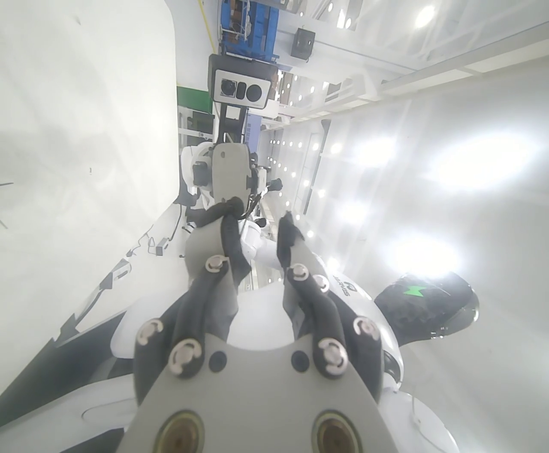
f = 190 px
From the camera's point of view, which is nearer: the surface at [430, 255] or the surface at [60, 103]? surface at [60, 103]
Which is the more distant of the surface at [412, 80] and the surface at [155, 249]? surface at [412, 80]
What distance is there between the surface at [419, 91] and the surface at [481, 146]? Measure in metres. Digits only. 1.87
